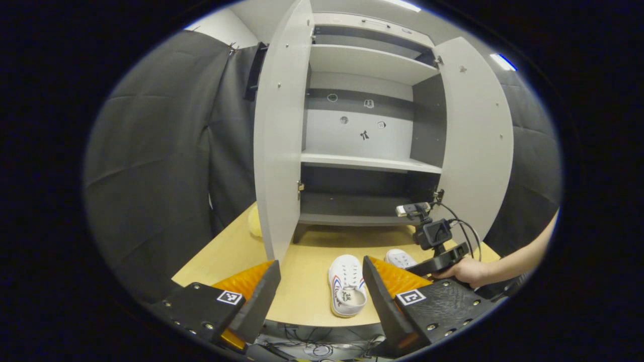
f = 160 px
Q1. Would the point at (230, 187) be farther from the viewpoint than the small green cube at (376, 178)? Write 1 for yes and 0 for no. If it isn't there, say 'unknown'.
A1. unknown

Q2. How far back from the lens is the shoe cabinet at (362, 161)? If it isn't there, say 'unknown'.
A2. 43.3 centimetres

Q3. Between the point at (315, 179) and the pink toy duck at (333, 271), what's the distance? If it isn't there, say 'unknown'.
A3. unknown

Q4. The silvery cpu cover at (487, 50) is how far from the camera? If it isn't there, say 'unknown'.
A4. unknown

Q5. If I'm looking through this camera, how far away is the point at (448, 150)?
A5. 39.9 centimetres

